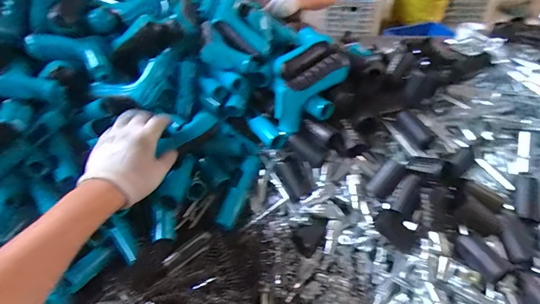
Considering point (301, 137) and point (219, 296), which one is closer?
point (219, 296)

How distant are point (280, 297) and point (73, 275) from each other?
0.28 metres

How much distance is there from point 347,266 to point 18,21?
0.67 m

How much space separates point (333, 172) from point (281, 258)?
0.16 m

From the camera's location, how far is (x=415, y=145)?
528mm

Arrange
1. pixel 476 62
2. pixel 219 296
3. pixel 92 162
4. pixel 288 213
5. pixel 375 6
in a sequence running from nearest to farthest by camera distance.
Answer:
pixel 92 162 → pixel 219 296 → pixel 288 213 → pixel 476 62 → pixel 375 6

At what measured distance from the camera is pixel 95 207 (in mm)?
351

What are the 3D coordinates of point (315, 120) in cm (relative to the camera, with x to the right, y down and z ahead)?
(7.0, -4.9, 51.2)

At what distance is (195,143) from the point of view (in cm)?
51.4

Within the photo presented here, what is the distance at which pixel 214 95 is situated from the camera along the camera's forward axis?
0.56 meters

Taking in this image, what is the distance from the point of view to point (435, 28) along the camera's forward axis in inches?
91.79

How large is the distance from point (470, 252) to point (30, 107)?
640mm

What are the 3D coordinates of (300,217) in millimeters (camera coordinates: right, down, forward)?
(46, 101, 516)

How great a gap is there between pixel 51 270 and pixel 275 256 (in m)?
0.27

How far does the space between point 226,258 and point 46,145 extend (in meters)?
0.31

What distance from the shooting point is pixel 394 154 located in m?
0.54

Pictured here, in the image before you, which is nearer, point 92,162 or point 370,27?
point 92,162

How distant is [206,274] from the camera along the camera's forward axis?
49.2cm

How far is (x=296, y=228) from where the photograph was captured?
49.4 cm

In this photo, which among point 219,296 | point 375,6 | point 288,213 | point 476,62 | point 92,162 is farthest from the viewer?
point 375,6

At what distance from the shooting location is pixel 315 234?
49.3 centimetres

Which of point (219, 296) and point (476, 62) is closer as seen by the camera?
point (219, 296)

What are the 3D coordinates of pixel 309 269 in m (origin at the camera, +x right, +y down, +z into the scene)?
(0.057, 0.171, 0.486)
